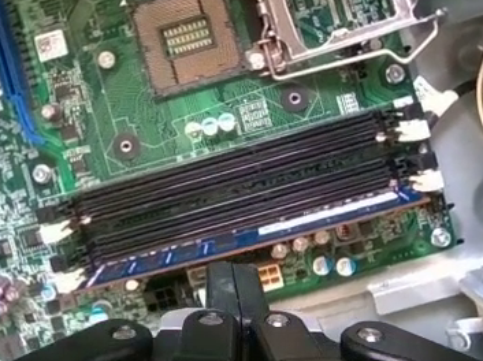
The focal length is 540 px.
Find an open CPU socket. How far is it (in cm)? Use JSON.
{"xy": [186, 41], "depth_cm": 23.0}
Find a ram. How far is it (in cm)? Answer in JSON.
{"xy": [248, 241], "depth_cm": 19.9}
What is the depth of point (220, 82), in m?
0.231
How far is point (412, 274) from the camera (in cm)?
23.8
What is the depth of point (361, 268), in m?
0.231
